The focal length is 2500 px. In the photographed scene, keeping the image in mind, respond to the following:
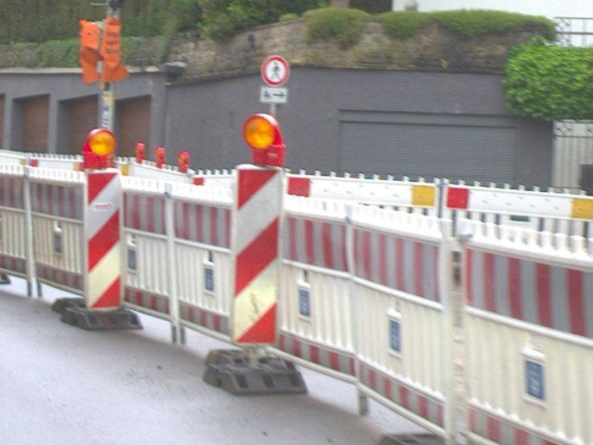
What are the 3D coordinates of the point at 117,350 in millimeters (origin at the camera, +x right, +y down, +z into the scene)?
(-1201, 851, 16734)

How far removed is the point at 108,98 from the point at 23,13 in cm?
592

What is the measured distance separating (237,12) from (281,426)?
26663mm

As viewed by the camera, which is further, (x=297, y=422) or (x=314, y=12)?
(x=314, y=12)

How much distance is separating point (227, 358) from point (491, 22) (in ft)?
70.4

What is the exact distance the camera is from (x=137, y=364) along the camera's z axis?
51.7 feet

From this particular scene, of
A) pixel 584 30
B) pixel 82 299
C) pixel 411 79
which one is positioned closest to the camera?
pixel 82 299

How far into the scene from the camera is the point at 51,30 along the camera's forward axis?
48.7 m

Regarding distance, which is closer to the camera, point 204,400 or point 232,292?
point 204,400

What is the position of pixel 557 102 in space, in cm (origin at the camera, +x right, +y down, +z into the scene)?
(371, -169, 3548)

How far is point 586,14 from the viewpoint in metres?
38.8

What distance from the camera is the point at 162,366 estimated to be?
1549 cm

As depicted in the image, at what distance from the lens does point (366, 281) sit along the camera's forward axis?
43.4 feet

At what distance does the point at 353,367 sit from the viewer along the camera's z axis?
44.7 ft

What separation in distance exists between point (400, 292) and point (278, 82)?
2170 cm

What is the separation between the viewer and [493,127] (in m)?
36.1

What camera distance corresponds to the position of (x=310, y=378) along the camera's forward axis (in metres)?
14.2

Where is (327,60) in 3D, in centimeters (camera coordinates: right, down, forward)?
(45, -235, 3635)

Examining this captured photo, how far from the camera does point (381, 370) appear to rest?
13.0 metres

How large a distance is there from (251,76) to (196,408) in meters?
25.3

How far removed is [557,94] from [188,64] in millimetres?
7462

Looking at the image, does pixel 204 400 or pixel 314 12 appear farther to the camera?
pixel 314 12

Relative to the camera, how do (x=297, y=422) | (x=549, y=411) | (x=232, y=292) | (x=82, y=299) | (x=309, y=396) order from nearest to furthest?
(x=549, y=411)
(x=297, y=422)
(x=309, y=396)
(x=232, y=292)
(x=82, y=299)
